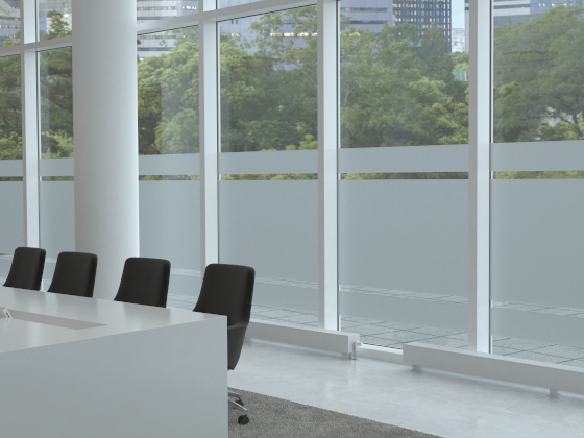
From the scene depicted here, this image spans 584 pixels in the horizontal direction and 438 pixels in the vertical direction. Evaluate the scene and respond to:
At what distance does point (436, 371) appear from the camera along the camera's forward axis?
24.0ft

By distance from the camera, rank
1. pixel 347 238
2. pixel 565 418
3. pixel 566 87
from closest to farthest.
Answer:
pixel 565 418 → pixel 566 87 → pixel 347 238

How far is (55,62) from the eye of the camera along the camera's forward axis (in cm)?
1116

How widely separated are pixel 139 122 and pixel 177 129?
652mm

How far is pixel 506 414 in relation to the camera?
599cm

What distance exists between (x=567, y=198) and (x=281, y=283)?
3.08 meters

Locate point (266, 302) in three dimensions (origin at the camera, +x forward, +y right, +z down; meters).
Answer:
(8.98, -0.25, 0.81)

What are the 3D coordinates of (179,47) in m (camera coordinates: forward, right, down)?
(9.71, -1.18, -1.80)

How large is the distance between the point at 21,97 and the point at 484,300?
22.9 feet

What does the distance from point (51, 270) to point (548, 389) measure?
6.73 m

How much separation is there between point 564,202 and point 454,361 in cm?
145

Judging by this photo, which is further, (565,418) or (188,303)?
(188,303)

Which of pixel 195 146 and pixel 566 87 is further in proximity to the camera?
pixel 195 146

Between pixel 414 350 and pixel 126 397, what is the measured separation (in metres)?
3.09

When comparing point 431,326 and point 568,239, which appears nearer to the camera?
point 568,239

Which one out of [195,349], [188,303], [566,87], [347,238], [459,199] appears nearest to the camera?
[195,349]

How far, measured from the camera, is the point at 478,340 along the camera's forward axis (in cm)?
715

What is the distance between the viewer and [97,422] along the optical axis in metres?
4.68

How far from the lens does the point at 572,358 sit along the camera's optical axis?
6750 millimetres

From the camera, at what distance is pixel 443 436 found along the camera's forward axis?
5490mm

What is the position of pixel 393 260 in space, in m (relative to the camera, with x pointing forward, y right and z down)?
(7.89, 0.87, 0.35)

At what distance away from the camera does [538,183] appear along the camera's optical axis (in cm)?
690

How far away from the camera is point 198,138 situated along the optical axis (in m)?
9.56
